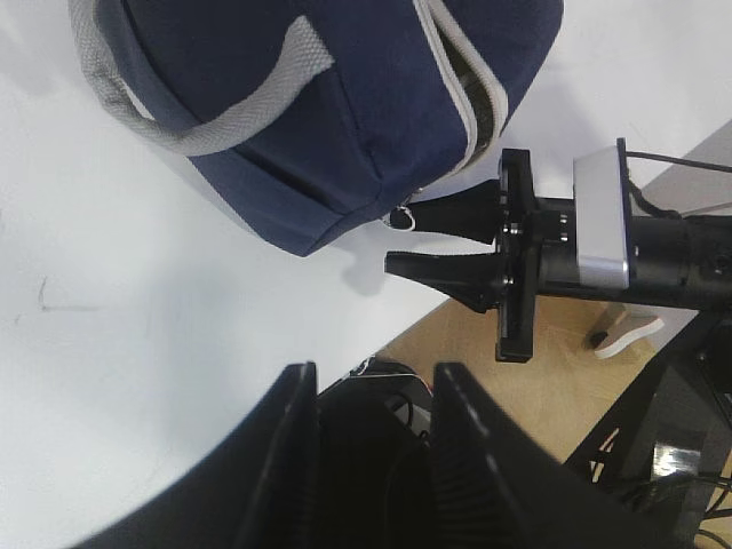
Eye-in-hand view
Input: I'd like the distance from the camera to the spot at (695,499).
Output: 0.572 meters
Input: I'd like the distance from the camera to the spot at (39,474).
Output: 0.324 meters
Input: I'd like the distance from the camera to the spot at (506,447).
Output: 0.084 meters
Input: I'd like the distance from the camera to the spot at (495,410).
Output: 0.096 meters
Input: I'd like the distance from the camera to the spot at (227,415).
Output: 0.370 meters
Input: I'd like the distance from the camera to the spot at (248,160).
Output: 0.291 meters
